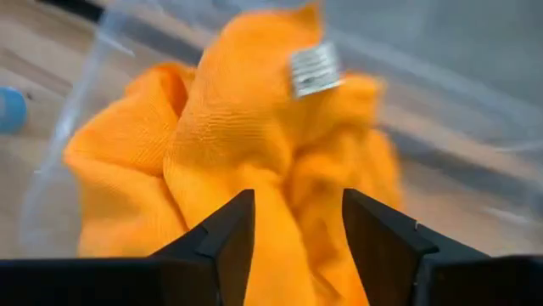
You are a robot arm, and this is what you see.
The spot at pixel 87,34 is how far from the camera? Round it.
32cm
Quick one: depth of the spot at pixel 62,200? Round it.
31cm
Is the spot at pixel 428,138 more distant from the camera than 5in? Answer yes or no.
Yes
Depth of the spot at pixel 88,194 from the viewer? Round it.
13cm
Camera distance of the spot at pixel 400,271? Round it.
7cm
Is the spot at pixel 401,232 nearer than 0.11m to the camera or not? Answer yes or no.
Yes
